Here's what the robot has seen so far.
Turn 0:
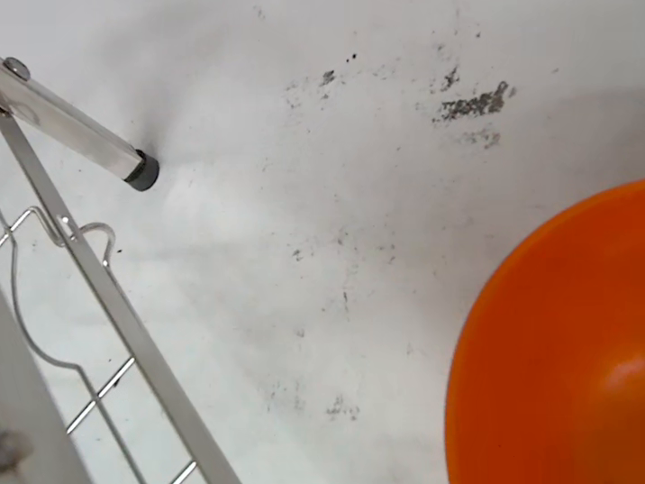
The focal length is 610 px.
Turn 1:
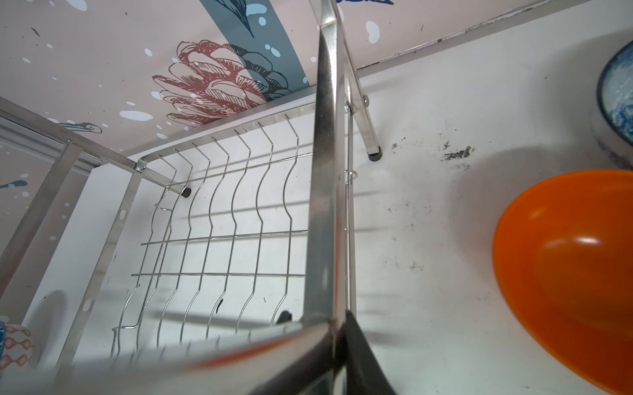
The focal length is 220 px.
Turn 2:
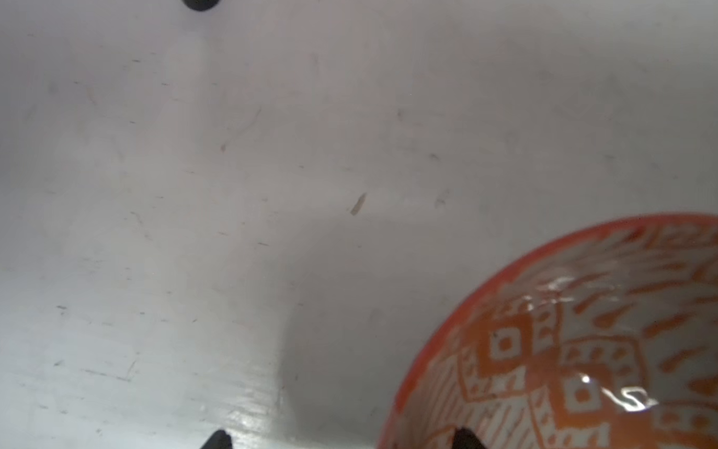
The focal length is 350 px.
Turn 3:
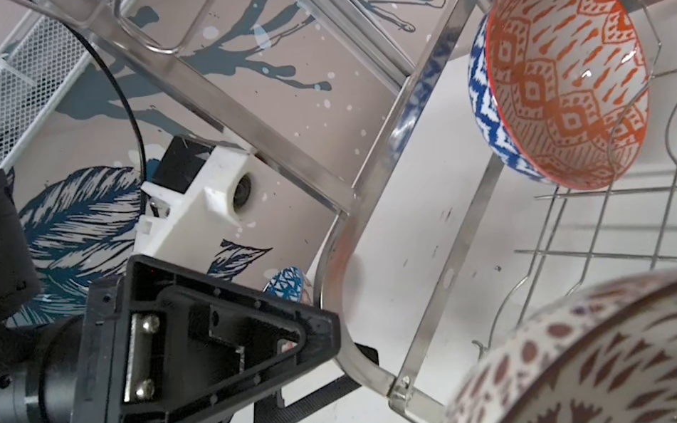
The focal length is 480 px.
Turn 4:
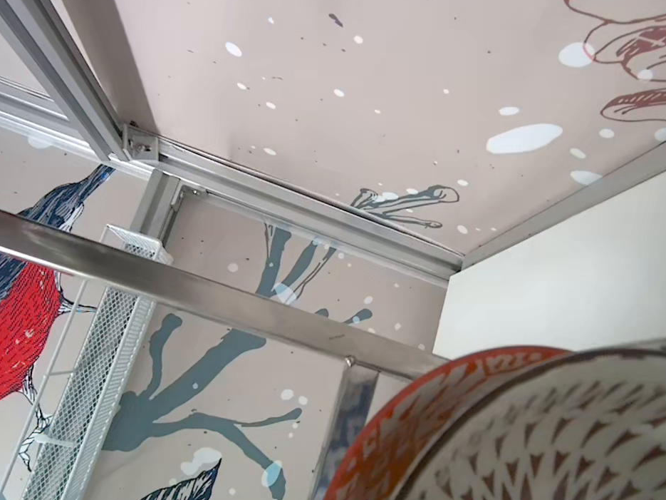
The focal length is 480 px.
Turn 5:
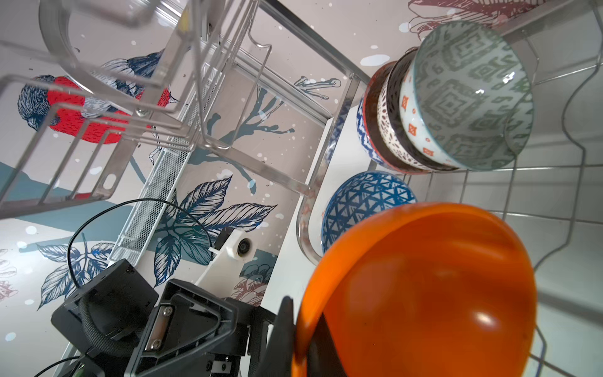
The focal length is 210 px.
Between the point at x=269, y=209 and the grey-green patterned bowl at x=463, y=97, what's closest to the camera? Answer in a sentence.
The grey-green patterned bowl at x=463, y=97 is closer.
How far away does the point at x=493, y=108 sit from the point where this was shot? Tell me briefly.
Around 8.0 in.
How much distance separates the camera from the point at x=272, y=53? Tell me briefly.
About 22.5 in from the camera.
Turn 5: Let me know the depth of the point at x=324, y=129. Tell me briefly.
Roughly 26.6 in from the viewpoint.
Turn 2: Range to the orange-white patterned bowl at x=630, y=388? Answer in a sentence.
Its depth is about 4.2 in.
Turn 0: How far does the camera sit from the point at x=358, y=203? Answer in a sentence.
I'd say 9.2 in.
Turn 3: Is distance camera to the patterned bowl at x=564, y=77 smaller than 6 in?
no
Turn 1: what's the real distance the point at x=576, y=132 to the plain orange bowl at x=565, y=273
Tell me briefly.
4.8 in or so.
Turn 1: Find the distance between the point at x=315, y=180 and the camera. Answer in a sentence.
Its depth is about 4.0 in.
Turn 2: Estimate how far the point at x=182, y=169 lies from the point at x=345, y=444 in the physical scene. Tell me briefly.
Straight line: 4.2 in.
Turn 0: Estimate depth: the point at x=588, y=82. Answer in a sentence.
I'd say 8.5 in.
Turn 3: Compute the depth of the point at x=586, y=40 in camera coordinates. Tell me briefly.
About 10.8 in from the camera.
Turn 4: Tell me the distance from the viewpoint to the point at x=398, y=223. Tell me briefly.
About 23.3 in from the camera.
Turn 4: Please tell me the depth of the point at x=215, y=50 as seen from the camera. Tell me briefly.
Approximately 16.1 in.
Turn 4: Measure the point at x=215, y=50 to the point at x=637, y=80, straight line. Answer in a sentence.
It's about 12.1 in.
